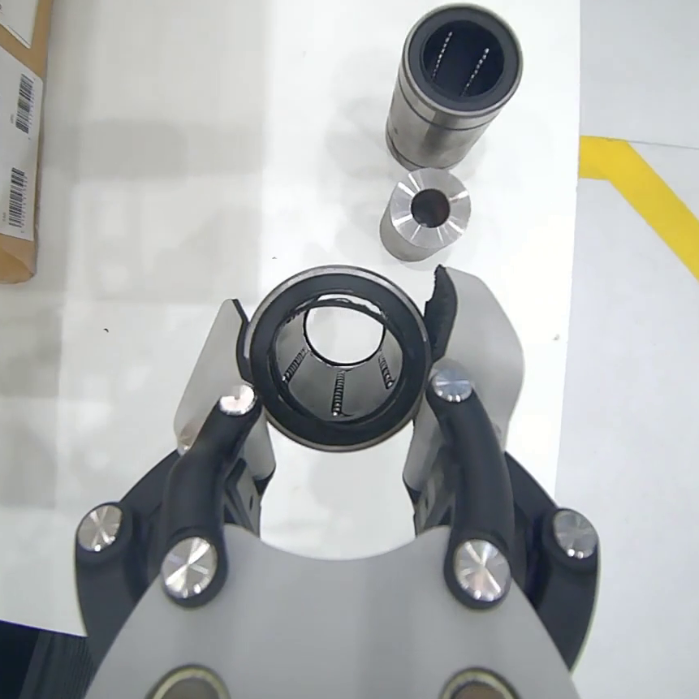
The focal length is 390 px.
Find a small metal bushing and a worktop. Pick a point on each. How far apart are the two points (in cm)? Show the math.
Small metal bushing: at (423, 214), depth ~ 18.1 cm
Worktop: at (170, 214), depth ~ 22.7 cm
Difference across the image ~ 14.1 cm
Depth difference = 22.7 - 18.1 = 4.6 cm
Distance = sqrt(difference across the image**2 + depth difference**2) = sqrt(14.1**2 + 4.6**2) = 14.8 cm
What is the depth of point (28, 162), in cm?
21.6
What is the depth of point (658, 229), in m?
0.796
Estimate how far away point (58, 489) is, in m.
0.222
